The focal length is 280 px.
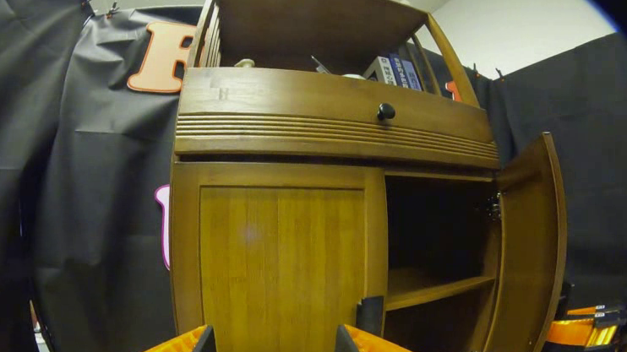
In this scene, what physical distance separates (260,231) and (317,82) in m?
0.243

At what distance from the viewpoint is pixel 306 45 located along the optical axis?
0.740 meters

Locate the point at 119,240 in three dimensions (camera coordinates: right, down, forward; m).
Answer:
(-0.470, 0.170, 0.517)

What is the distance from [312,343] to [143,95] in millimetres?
767

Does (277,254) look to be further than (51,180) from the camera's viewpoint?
No

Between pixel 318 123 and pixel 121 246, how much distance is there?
1.878 ft

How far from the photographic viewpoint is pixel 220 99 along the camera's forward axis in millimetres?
315

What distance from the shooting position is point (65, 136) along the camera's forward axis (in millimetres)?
433

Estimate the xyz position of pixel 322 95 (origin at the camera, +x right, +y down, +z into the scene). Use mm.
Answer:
(15, -125, 356)

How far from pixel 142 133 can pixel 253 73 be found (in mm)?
446

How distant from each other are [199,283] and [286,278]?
0.317 ft

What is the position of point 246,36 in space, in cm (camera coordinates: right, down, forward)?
(-17.5, -46.9, 67.6)

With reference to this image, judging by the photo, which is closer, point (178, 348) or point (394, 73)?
point (178, 348)

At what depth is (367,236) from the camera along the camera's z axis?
320mm

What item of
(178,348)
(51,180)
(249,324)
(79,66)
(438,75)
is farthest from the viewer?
(438,75)

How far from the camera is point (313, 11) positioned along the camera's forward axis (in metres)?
0.599

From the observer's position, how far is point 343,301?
0.960 ft

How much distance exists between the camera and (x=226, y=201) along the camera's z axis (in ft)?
0.930

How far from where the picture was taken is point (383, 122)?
0.367 m

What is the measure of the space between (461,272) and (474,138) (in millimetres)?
308

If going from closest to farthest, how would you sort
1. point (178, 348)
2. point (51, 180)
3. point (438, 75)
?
point (178, 348) → point (51, 180) → point (438, 75)

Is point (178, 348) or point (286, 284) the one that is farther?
point (286, 284)

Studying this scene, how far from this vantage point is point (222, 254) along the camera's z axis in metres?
0.267
